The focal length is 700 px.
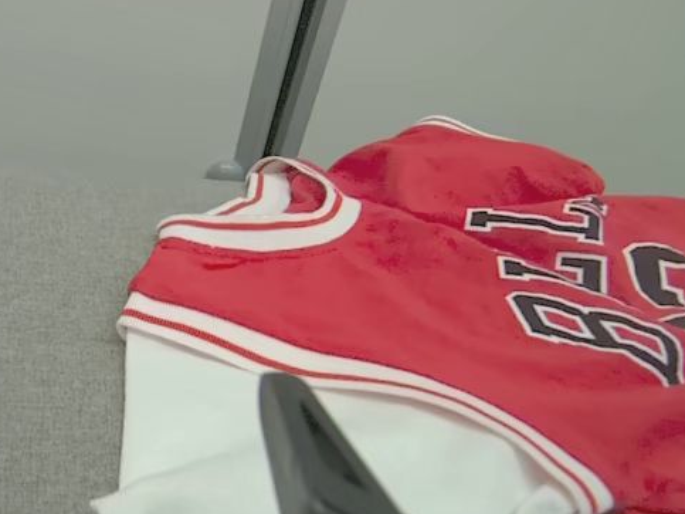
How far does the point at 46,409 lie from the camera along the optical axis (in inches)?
7.66

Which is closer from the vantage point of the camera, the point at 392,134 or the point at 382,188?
the point at 382,188

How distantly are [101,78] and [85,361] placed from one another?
48.9 cm

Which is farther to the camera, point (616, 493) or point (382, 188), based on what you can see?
point (382, 188)

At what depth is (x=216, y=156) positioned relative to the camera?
72.7 centimetres

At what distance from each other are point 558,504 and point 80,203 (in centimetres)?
23.9

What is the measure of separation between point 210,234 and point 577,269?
160 millimetres

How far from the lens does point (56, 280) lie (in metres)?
0.257

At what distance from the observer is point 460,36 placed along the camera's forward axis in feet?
2.440

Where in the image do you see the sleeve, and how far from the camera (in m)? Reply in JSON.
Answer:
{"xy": [223, 511], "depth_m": 0.170}

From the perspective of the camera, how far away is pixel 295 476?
0.285 ft

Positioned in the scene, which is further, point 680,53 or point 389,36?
point 680,53

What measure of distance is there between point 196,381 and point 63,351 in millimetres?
47

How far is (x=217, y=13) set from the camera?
0.651 metres

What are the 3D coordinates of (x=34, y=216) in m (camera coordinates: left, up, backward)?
(0.138, 0.021, -0.303)

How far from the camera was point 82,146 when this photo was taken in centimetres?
67.1

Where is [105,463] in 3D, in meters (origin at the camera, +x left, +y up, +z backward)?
(0.064, -0.058, -0.185)

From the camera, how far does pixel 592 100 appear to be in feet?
2.721
